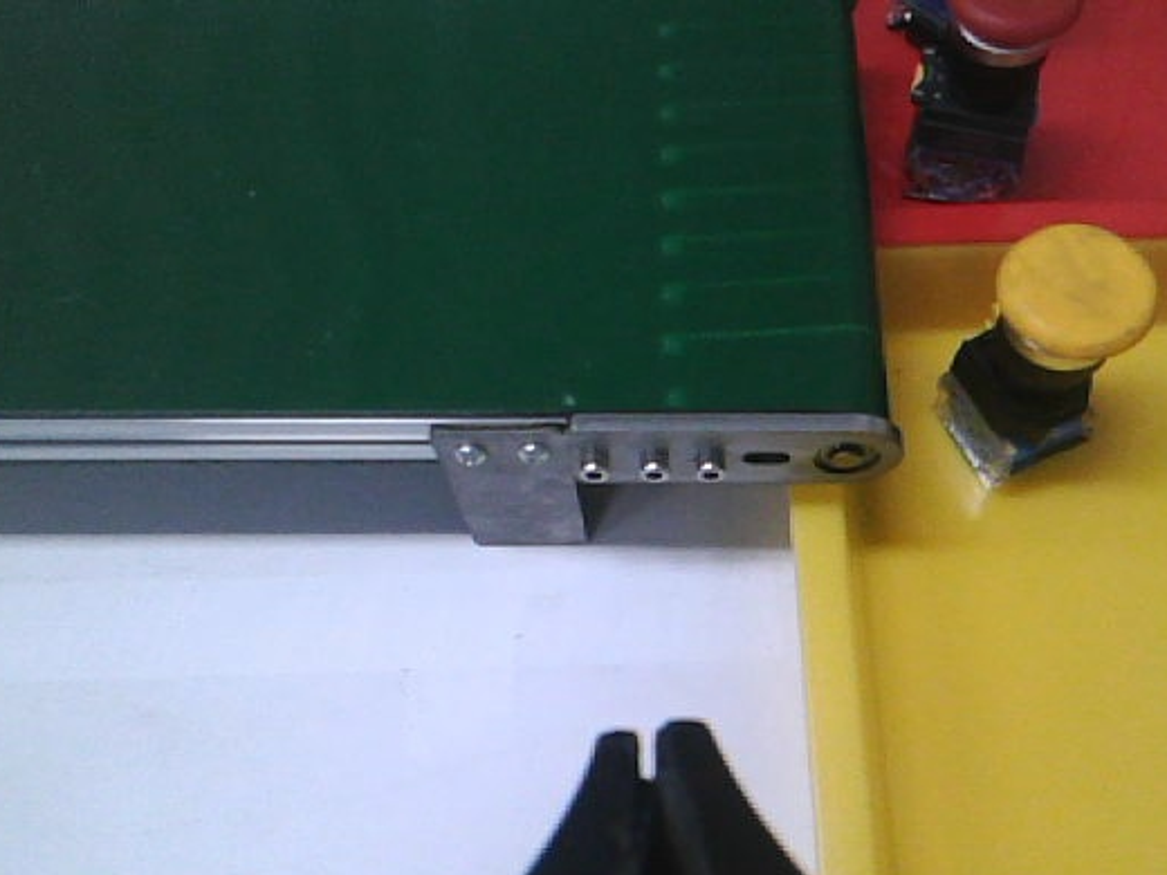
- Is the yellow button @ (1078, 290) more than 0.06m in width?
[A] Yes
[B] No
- [B] No
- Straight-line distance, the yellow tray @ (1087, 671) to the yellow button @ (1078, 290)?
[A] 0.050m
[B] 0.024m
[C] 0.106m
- [C] 0.106m
